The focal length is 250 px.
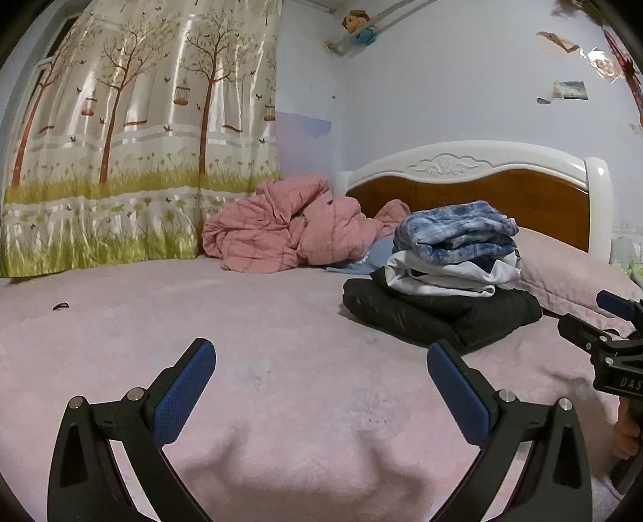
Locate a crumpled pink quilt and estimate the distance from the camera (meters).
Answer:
(287, 228), 0.934 meters

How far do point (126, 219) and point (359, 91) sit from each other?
1.507 metres

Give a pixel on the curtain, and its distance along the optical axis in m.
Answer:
(136, 138), 0.793 m

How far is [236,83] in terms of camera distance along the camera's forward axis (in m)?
1.051

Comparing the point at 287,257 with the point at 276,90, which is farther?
the point at 276,90

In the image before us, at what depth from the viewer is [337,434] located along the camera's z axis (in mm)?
179

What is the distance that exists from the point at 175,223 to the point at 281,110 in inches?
33.78

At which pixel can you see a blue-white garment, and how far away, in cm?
(455, 232), 32.8 cm

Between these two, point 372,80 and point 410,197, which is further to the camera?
point 372,80

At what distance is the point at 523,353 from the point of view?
0.268 metres

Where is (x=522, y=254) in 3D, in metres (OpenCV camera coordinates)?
(0.445, -0.018, 0.427)

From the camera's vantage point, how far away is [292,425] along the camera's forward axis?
192 millimetres

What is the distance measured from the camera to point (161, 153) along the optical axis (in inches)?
33.48

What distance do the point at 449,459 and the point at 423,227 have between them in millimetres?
308

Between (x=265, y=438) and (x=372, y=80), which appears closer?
(x=265, y=438)

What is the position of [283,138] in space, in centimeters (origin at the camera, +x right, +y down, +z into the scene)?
(-21.3, -68.4, 127.5)

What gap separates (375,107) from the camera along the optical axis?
1.256 meters

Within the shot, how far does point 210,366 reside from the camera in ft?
0.324

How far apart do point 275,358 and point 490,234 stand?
0.368 metres

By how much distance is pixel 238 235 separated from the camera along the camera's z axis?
0.947m

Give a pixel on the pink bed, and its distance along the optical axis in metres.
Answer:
[259, 342], 0.357 metres

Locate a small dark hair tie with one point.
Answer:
(60, 306)
